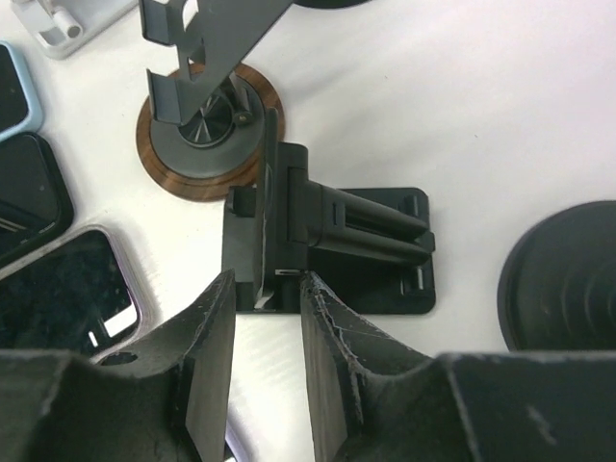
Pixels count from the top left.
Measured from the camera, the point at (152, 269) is 0.237 metres away.
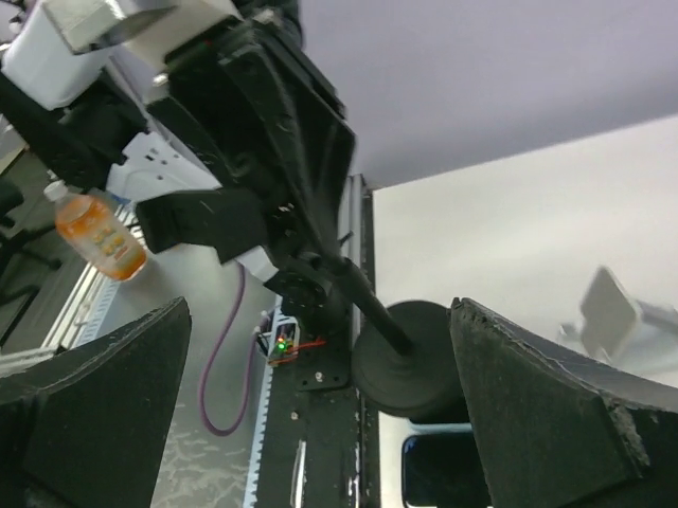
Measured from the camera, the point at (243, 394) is 0.572 metres away.
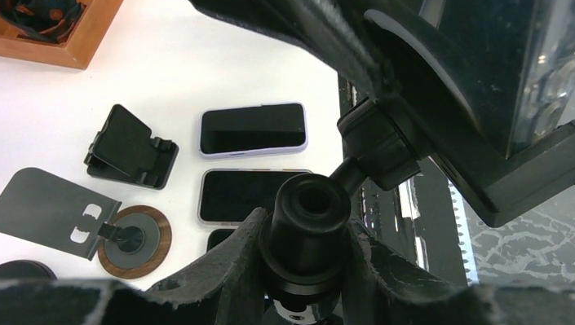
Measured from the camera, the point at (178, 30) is 0.598 metres away.
